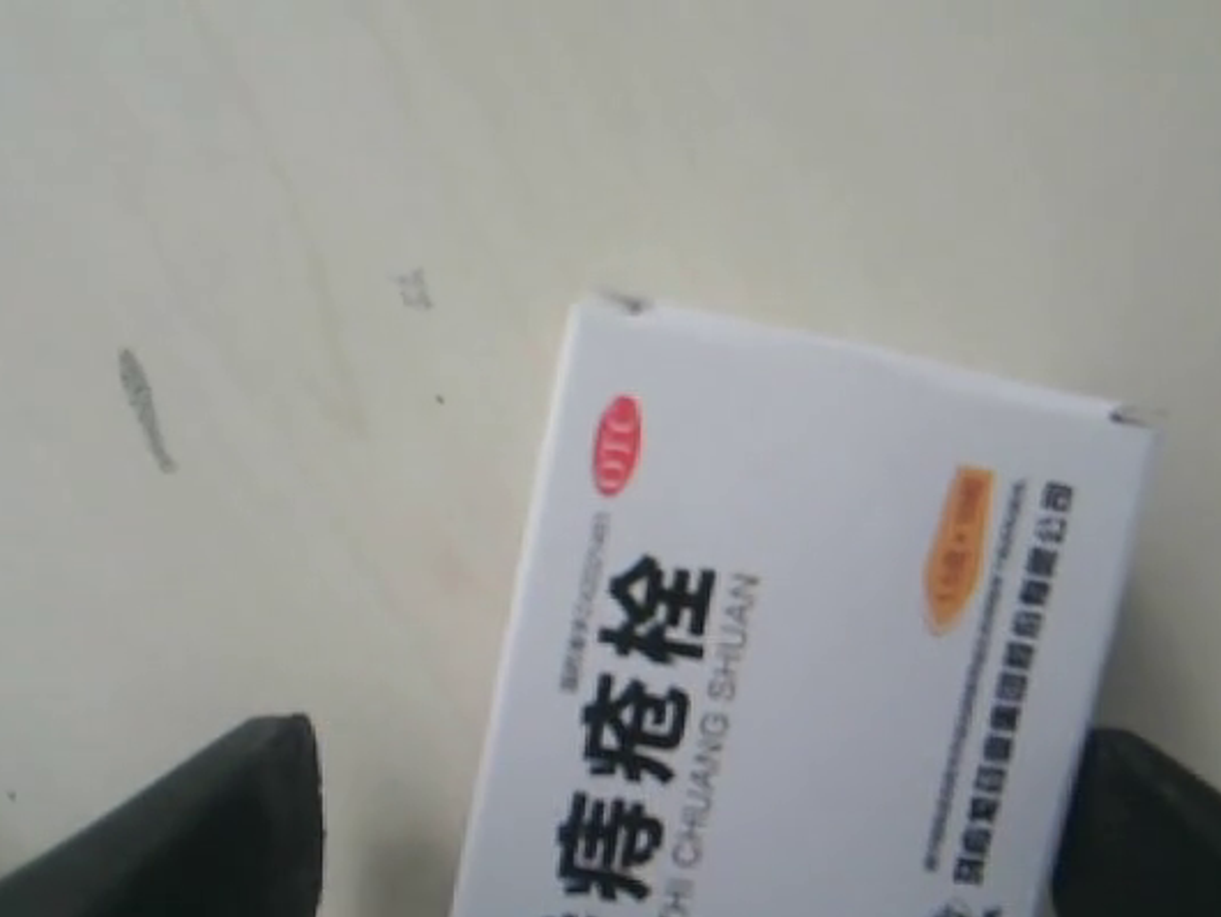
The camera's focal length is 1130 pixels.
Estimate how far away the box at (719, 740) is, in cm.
11.0
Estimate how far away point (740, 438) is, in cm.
10.4
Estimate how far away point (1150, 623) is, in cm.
14.6
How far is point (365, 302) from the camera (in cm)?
12.7
